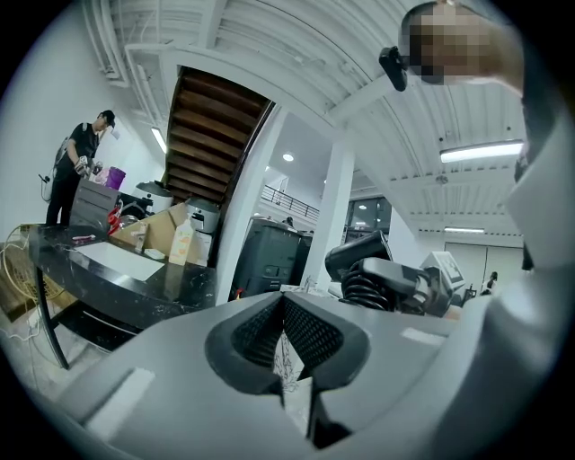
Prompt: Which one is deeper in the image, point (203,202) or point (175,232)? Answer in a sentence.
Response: It would be point (203,202).

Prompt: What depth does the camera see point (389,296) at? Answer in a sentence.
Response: The depth is 12 centimeters.

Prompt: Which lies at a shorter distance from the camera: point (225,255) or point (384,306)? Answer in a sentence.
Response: Point (384,306) is closer.

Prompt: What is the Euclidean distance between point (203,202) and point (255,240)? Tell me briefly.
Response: Somewhere around 104 centimeters.

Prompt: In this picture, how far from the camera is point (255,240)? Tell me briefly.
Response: Depth: 135 centimeters.

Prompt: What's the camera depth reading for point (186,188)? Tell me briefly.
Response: About 233 centimeters.

